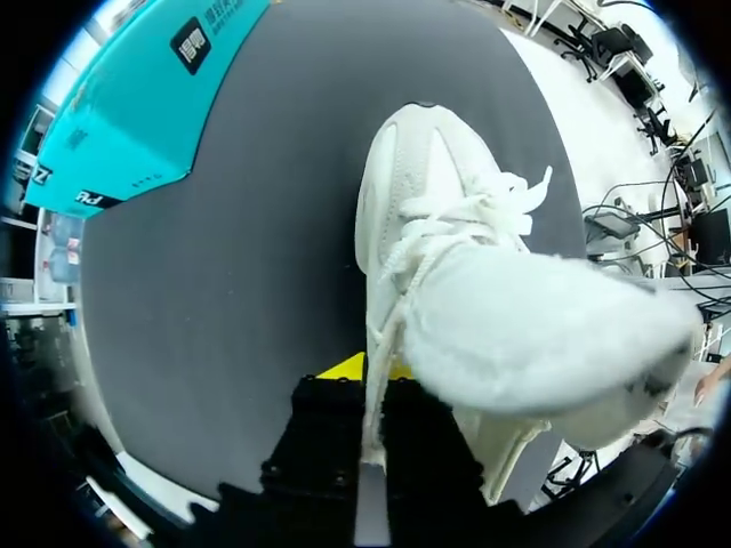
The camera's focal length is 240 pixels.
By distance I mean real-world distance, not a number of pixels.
how far apart the point at <221, 125> and the point at <241, 290>
Answer: 169 millimeters
Depth of the point at <197, 265> from the viewer?
Answer: 166 millimeters
The point at <294, 337> is less than 130 millimeters from camera, true?
Answer: no
Find the distance between the point at <241, 290> and the camera.
Answer: 168 millimeters
i need the depth for the point at <473, 72>
Answer: 195 millimeters
